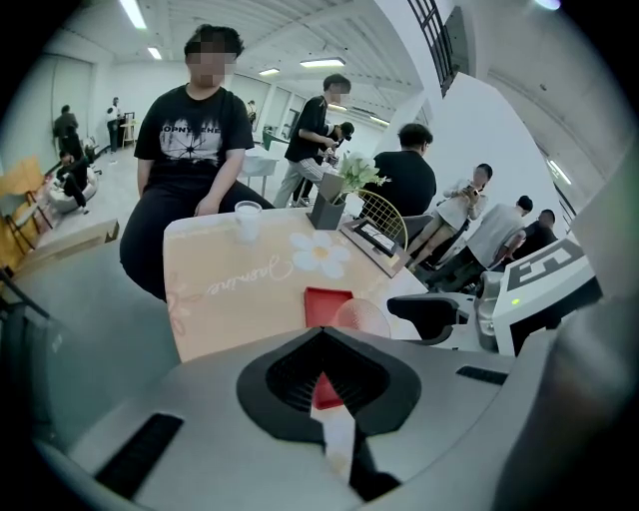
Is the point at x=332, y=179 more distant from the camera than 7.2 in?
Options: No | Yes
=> Yes
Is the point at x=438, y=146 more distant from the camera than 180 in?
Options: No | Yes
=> No
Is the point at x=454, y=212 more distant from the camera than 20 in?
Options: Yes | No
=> Yes
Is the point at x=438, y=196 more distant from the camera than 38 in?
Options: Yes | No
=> Yes
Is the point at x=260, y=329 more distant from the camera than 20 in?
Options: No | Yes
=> No
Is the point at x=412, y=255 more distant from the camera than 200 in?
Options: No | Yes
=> No
